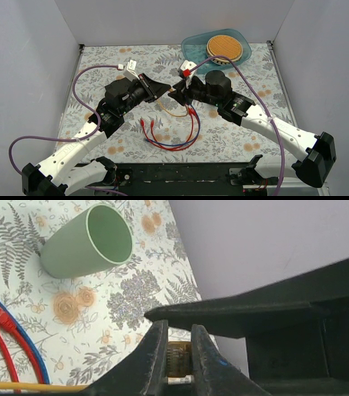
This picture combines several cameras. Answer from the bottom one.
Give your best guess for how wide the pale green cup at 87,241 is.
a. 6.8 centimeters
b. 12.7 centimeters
a. 6.8 centimeters
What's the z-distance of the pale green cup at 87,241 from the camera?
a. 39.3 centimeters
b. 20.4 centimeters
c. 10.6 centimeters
a. 39.3 centimeters
